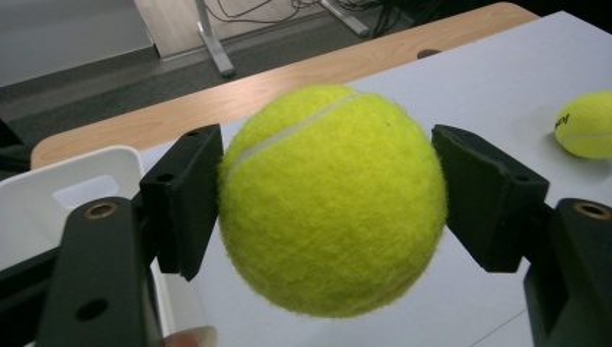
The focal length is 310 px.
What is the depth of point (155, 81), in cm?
153.3
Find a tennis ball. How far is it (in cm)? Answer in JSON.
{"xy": [332, 188], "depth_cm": 7.4}
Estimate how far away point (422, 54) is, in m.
0.490
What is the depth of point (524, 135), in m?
0.352
